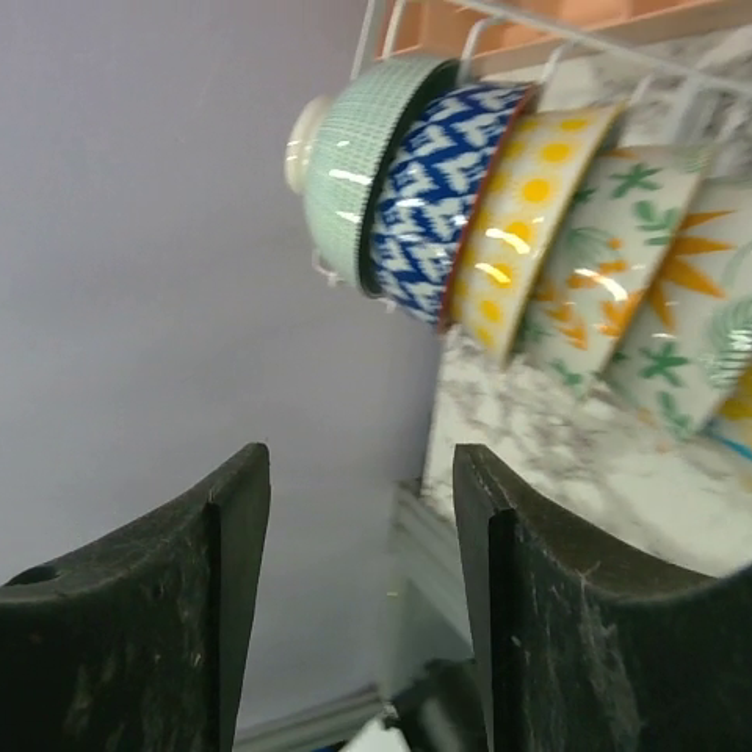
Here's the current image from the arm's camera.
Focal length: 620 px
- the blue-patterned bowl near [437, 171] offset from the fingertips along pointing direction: 4.8 in.
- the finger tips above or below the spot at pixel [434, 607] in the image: Above.
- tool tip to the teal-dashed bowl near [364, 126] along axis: 5.9 in.
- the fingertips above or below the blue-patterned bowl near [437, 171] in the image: Below.
